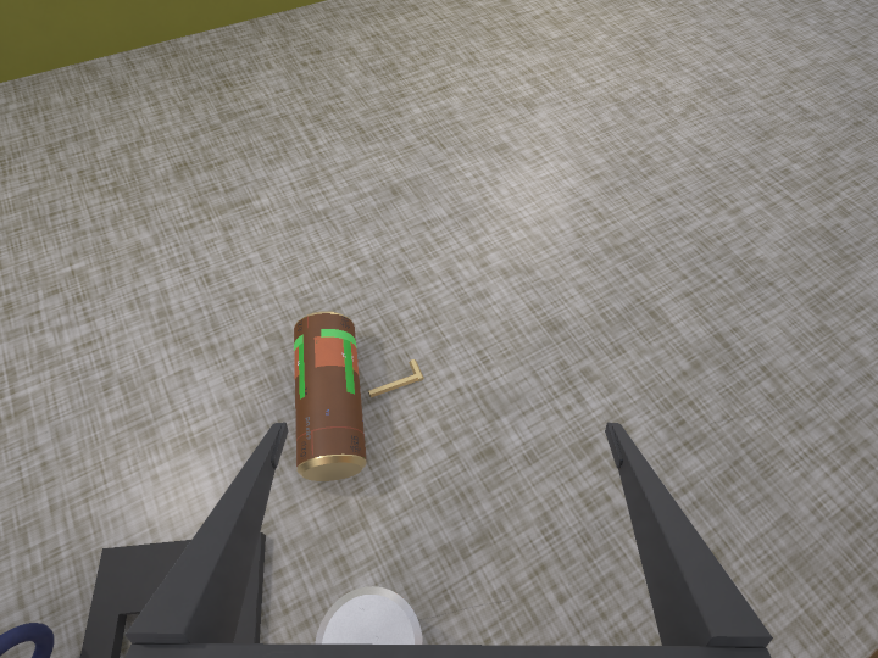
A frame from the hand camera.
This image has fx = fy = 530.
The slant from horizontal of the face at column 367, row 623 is 0 degrees.
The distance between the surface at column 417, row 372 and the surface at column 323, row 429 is 11.0 cm.
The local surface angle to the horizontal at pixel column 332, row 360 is 17 degrees.
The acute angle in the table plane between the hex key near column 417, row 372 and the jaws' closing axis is 23 degrees.
